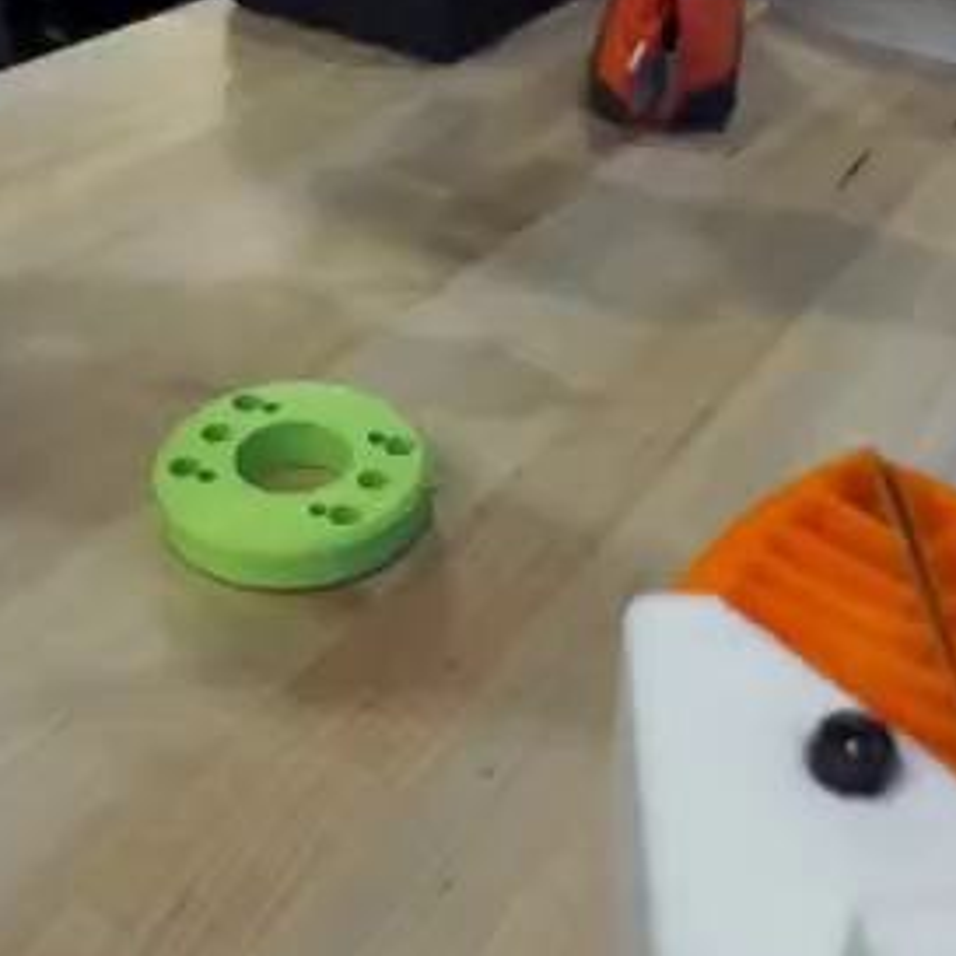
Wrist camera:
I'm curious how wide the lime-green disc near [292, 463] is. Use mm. 85 mm
